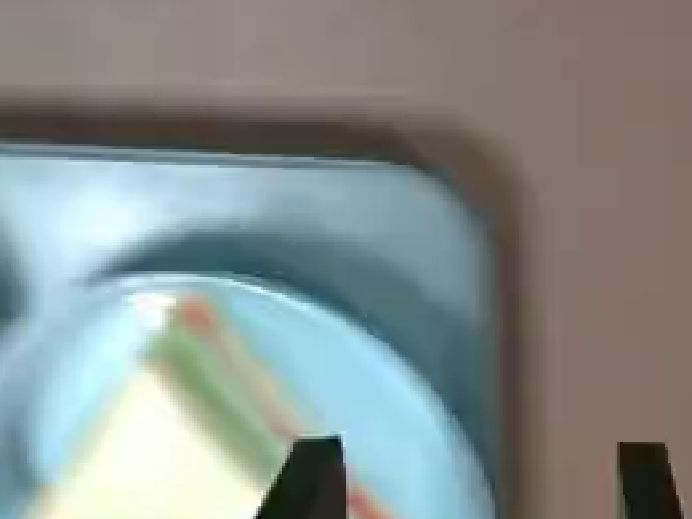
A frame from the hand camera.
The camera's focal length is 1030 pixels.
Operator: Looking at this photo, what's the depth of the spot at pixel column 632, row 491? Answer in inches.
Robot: 5.2 in
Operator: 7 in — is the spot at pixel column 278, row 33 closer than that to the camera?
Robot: no
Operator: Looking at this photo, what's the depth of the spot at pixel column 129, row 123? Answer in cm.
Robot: 36.1 cm
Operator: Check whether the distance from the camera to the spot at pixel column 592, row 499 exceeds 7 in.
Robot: yes
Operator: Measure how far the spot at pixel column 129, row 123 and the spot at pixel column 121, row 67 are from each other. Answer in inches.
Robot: 0.8 in
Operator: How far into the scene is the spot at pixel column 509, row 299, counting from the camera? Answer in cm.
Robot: 35.0 cm
